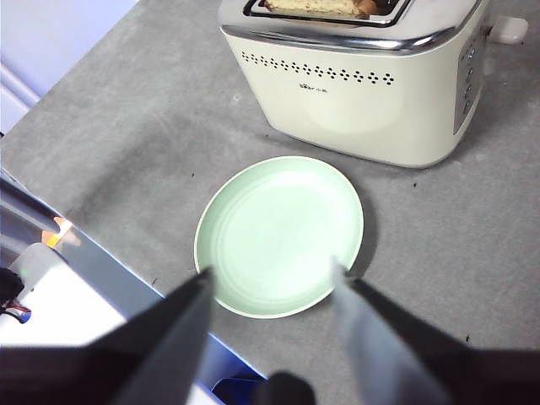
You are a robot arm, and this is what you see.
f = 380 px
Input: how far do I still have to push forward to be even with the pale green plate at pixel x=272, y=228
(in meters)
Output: 0.294
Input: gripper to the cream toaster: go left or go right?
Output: right
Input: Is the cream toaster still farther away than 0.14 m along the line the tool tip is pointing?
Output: yes
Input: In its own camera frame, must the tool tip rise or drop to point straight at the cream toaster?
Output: up
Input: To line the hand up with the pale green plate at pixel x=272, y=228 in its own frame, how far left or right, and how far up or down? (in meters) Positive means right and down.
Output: [-0.004, 0.121]
